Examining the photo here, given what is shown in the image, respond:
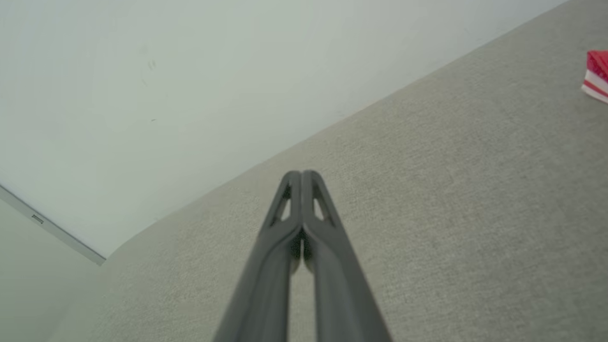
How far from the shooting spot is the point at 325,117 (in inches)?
26.69

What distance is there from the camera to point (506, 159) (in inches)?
9.78

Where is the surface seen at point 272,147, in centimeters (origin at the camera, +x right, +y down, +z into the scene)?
(-7.6, -5.8, 73.6)

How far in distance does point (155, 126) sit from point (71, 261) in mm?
695

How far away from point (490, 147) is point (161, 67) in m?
0.64

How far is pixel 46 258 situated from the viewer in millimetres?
1015

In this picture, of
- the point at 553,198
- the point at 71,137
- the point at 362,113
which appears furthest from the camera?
the point at 71,137

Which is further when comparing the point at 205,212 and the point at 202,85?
the point at 202,85

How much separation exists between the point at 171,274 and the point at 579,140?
1.547ft

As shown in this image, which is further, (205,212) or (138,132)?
(138,132)

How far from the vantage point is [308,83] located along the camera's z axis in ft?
2.10

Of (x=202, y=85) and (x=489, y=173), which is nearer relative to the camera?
(x=489, y=173)

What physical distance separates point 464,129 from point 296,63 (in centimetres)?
39.9

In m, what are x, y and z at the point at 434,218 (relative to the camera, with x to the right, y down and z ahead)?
(0.103, 0.037, 0.247)

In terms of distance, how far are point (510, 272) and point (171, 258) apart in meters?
0.44

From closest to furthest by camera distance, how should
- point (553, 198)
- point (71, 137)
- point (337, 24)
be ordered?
point (553, 198), point (337, 24), point (71, 137)

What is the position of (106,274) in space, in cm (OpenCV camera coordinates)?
(-40.6, 21.1, 62.9)

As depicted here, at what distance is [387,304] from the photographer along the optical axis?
223 millimetres

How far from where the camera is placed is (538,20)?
0.38m

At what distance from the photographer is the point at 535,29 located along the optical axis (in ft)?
1.19

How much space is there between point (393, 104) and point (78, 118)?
30.27 inches

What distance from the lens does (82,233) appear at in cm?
104.6

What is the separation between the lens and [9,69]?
0.71 m
